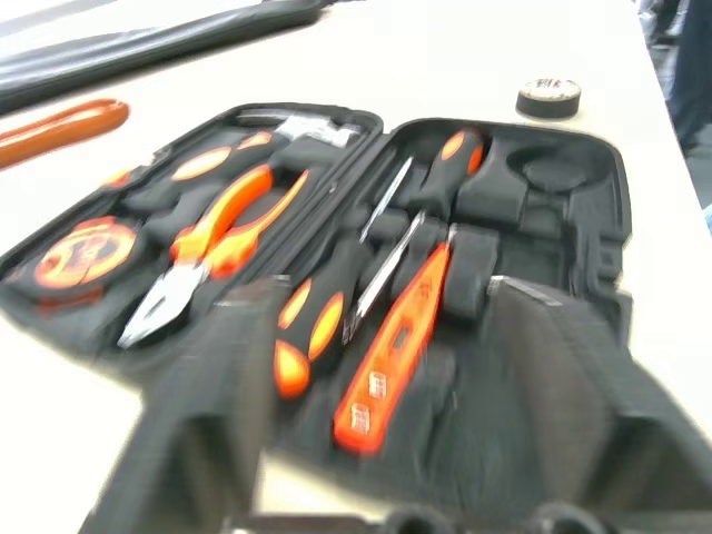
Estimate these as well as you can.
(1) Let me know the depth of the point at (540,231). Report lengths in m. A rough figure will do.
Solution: 0.23 m
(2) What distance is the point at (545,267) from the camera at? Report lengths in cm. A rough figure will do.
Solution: 21 cm
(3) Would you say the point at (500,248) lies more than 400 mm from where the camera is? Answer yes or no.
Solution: no
